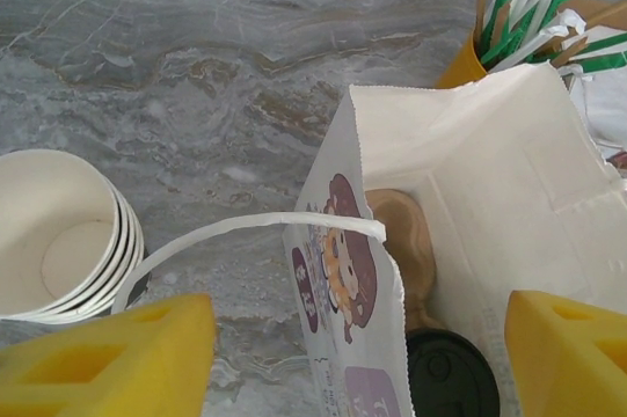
1. If the robot kept only the left half of the image, would the round black lid at pixel 451,375 still be visible?
No.
2. For an observer way out past the white handle at pixel 373,228 and the round black lid at pixel 451,375, facing the camera, which would be the background object, the white handle at pixel 373,228 or the round black lid at pixel 451,375?
The white handle.
